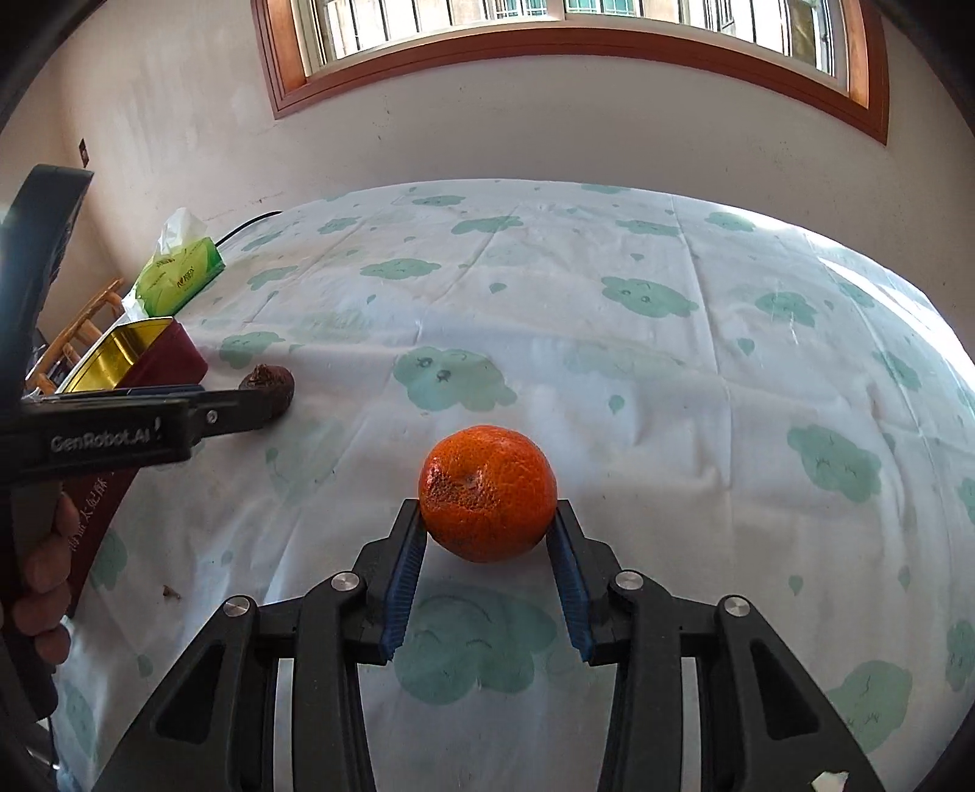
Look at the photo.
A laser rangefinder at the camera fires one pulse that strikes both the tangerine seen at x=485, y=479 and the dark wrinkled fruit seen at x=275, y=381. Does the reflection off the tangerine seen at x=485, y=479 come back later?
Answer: no
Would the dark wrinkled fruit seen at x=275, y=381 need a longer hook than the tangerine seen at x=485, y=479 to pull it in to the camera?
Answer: yes
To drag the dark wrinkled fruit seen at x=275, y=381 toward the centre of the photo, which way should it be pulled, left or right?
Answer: right
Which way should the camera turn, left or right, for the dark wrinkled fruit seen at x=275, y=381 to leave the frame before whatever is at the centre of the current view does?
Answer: right
